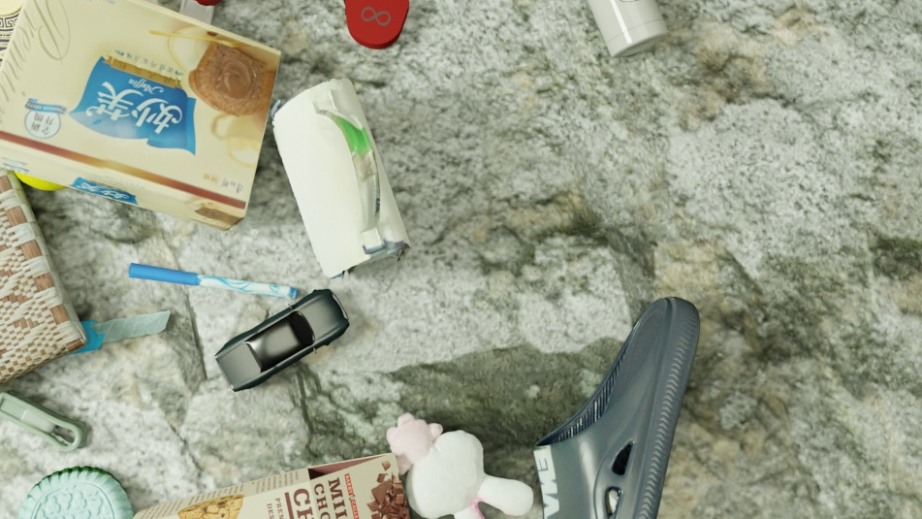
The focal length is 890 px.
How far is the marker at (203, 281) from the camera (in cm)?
74.4
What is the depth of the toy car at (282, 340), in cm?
72.8
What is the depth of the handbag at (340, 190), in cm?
68.5
